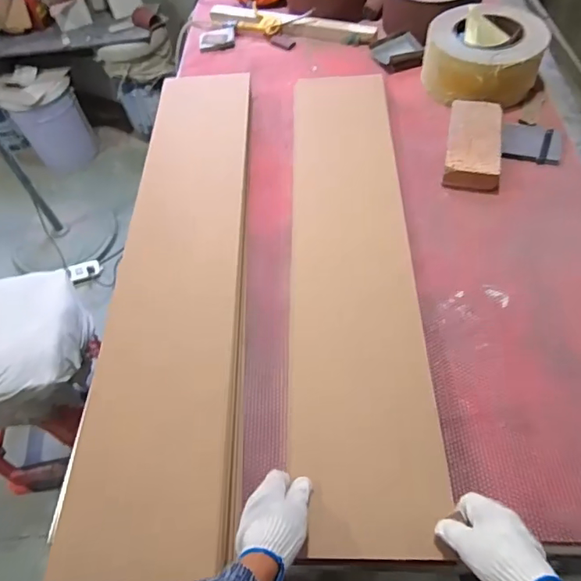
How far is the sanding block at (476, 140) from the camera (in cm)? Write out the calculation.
Edges: (479, 101), (469, 190)
Real span ≈ 18.5 cm
Span in pixels = √((479 − 469)² + (190 − 101)²) = 90 px
Focal length ≈ 470 px
Depth = focal length × real span / span in pixels = 470 × 18.5 / 90 = 96.6 cm
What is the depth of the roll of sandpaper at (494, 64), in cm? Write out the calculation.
Edges: (424, 48), (548, 47)
Real span ≈ 27.8 cm
Span in pixels = √((548 − 424)² + (48 − 47)²) = 124 px
Depth = focal length × real span / span in pixels = 470 × 27.8 / 124 = 105.4 cm
